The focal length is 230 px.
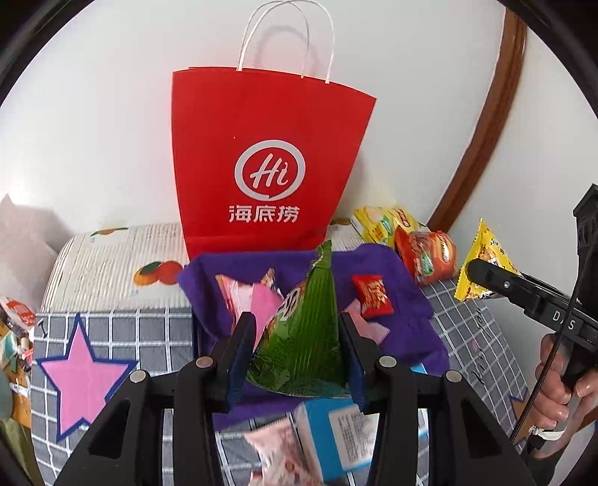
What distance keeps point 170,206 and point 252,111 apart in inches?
9.93

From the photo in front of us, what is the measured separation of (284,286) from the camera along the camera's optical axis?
0.33 meters

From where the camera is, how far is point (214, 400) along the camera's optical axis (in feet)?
0.19

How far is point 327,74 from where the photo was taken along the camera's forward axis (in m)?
0.26

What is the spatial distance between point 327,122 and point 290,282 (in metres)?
0.22

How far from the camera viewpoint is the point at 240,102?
0.601ft

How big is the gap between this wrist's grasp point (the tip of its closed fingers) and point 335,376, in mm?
50

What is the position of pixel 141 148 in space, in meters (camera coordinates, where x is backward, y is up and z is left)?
(-0.268, 0.174, 0.238)

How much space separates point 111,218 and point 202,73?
329 mm

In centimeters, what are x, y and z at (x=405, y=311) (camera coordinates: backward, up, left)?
(-33.4, -8.4, -17.9)

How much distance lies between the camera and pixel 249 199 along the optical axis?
11.08 inches

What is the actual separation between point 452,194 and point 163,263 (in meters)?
0.75

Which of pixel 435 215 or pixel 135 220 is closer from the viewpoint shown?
pixel 135 220

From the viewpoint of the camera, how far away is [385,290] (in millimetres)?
369

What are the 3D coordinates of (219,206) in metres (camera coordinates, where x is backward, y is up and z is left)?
(-0.277, 0.068, 0.095)

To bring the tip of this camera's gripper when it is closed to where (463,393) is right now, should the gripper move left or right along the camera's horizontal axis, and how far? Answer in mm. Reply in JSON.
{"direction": "right", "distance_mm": 55}

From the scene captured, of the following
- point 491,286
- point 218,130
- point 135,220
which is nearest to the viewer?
point 491,286

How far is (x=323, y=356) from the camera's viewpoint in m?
0.09

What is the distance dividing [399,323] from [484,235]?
0.23 meters

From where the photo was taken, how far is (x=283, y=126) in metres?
0.21

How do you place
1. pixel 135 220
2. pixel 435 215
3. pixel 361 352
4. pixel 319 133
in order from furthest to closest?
1. pixel 435 215
2. pixel 135 220
3. pixel 319 133
4. pixel 361 352

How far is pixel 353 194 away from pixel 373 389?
0.47 m

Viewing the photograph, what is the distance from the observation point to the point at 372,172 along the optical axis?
45.1 cm

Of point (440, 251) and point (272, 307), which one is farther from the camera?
point (440, 251)

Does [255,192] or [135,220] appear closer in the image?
[255,192]

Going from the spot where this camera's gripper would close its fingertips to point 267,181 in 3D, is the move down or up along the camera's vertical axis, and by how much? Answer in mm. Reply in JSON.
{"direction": "up", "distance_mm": 129}

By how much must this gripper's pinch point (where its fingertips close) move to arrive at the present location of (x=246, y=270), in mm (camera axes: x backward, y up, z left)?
(-187, 20, 67)
